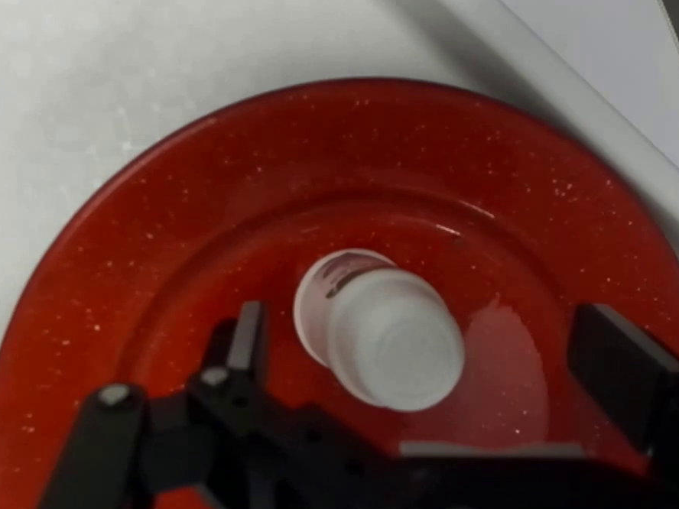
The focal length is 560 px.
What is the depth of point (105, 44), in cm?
19.1
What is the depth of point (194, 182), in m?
0.182
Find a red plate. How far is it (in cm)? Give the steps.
Location: (397, 166)
Opposite edges: (11, 322), (673, 255)
Apparent size = √((673 − 11)² + (322 − 255)²) = 665 px
True size ≈ 22.4 cm
Distance from the camera = focal length × true size ÷ apparent size = 560 × 22.4 ÷ 665 = 18.9 cm
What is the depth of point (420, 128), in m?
0.185
